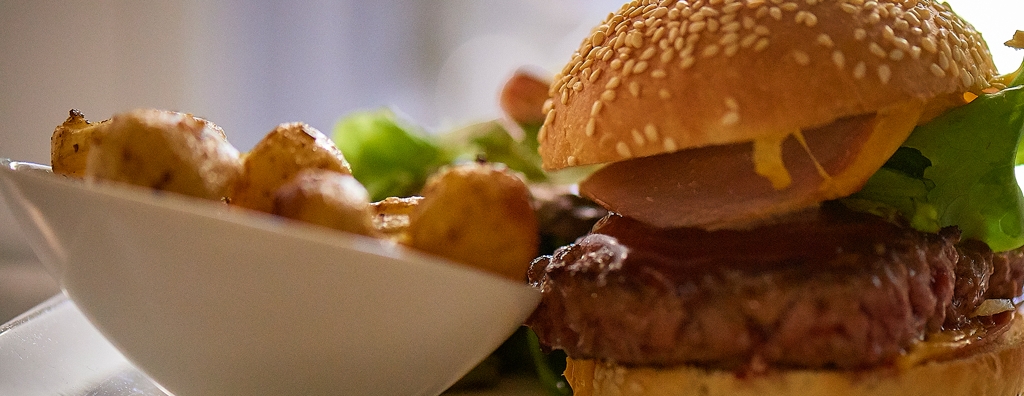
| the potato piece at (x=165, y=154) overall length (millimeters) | 38 |
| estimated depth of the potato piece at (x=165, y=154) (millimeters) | 198 |
